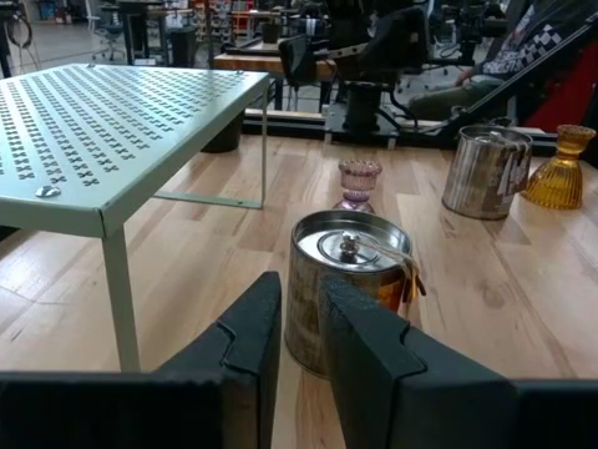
What's the z-distance of pixel column 142, row 322 from the camera? Give it in m. No need to be exact. Leave out the unit.
0.30
How far off is pixel column 567, row 96 from pixel column 293, row 344? Give it in m. No need to be exact. Leave out the unit.
0.74
Camera-wise, pixel column 123, row 102 or pixel column 567, row 96, which is closer?
pixel column 123, row 102
What is the depth value of pixel column 293, row 344? Give it in m. No need to be exact. Leave out the unit.
0.28
Tell me if pixel column 270, row 188 is farther away than pixel column 21, row 107. Answer yes or no.
yes
